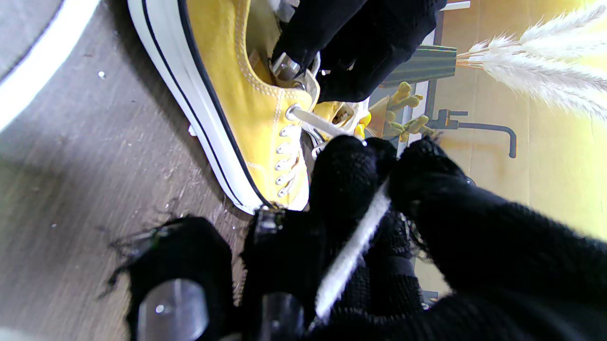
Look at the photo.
1. Depth reading at the point at (11, 290)?
~9 centimetres.
2. Depth reading at the point at (391, 54)?
~14 centimetres.
3. Depth reading at the point at (141, 67)?
~13 centimetres.
4. Depth reading at the point at (98, 69)?
~11 centimetres.
